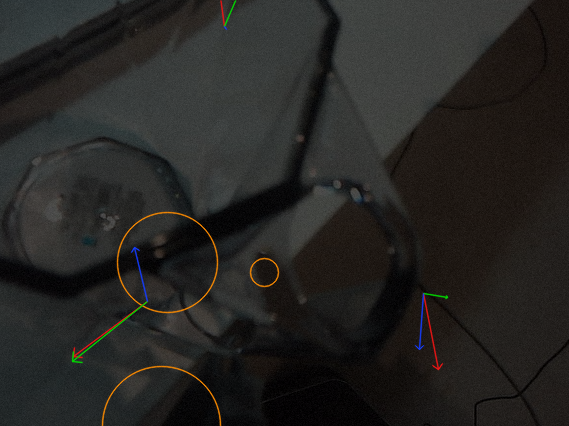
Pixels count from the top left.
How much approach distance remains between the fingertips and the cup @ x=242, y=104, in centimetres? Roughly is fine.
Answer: about 11 cm
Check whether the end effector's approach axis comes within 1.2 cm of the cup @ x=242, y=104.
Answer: no
